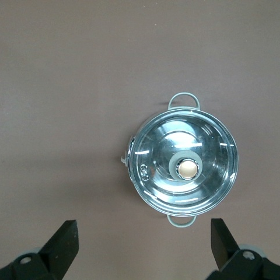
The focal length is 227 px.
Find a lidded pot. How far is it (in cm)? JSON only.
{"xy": [184, 165], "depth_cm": 44.8}
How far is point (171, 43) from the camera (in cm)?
59.9
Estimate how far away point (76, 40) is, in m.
0.589
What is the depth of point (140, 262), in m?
0.653
